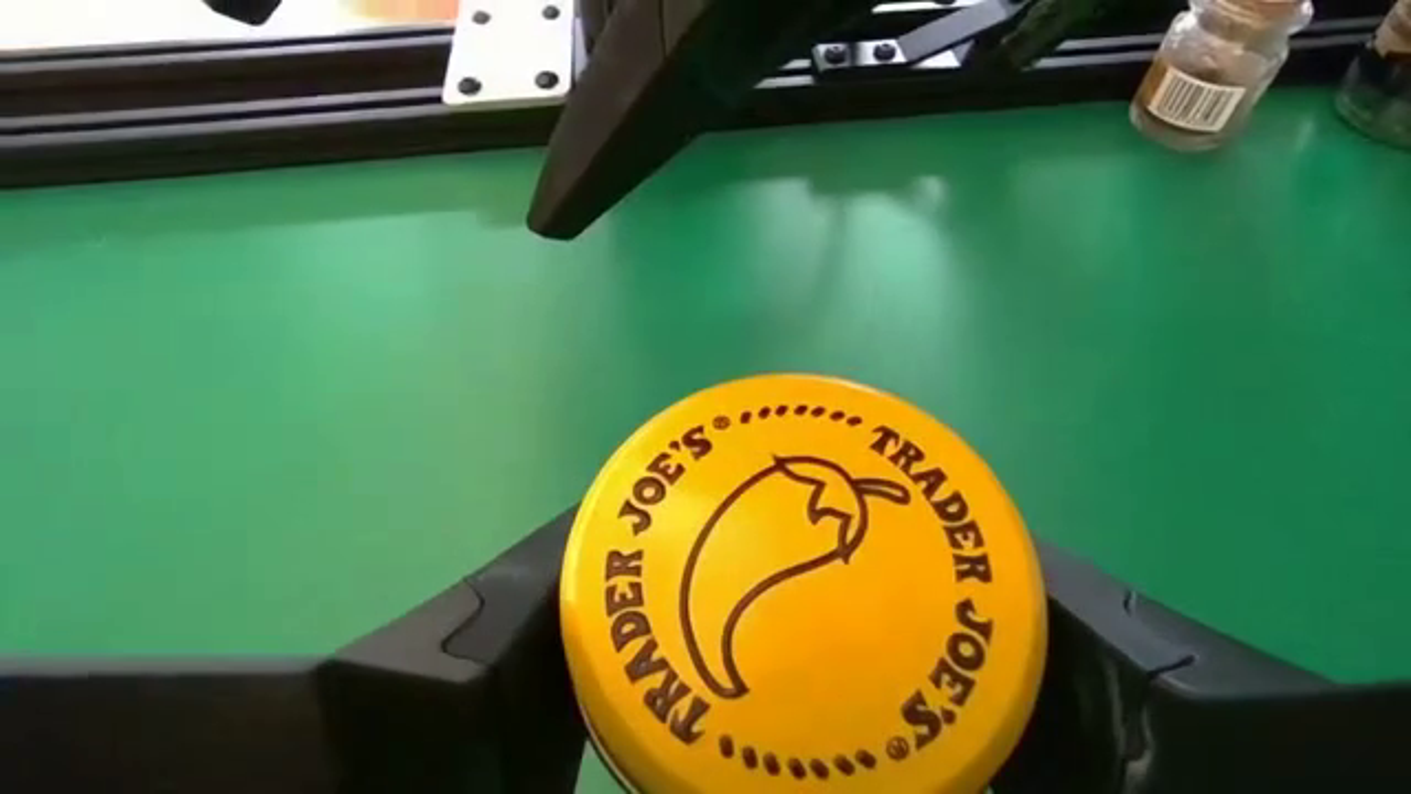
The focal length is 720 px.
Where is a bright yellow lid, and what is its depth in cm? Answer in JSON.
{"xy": [801, 592], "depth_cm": 6.8}
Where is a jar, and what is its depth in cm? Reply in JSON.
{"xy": [1222, 54], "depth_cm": 26.1}
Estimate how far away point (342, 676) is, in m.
0.04
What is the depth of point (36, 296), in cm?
23.9
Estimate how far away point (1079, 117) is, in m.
0.30
